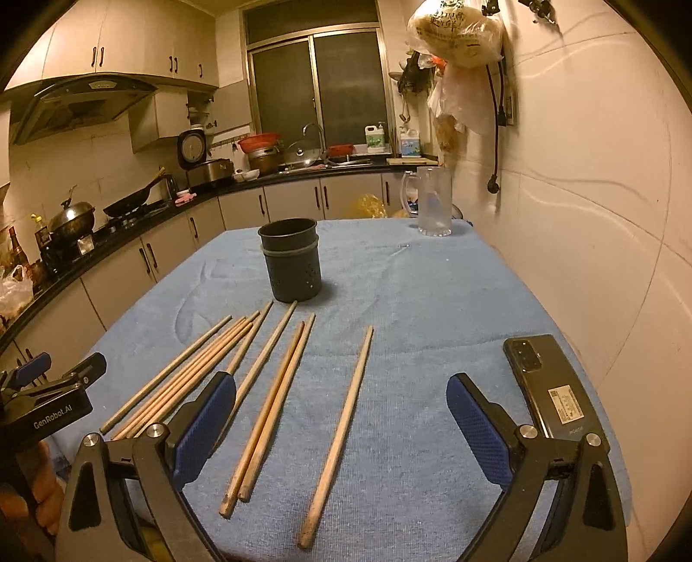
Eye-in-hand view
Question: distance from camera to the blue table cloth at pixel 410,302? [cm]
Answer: 34.3cm

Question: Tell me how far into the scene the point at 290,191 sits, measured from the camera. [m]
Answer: 1.520m

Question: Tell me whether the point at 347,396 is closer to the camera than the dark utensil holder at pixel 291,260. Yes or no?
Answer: yes

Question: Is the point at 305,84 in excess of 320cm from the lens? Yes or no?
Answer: no

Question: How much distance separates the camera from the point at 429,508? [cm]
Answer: 13.0cm

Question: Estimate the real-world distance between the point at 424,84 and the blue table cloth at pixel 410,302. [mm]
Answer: 1547mm

